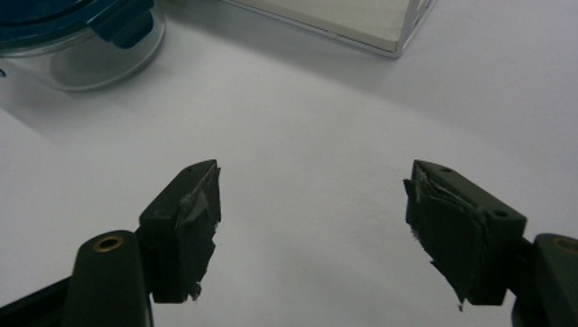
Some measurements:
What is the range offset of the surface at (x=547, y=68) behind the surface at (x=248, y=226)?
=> Approx. 0.037 m
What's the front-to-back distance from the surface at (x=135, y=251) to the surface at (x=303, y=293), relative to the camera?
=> Approx. 0.098 m
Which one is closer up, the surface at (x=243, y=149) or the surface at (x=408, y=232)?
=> The surface at (x=408, y=232)
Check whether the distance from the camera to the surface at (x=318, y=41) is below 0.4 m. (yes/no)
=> Yes
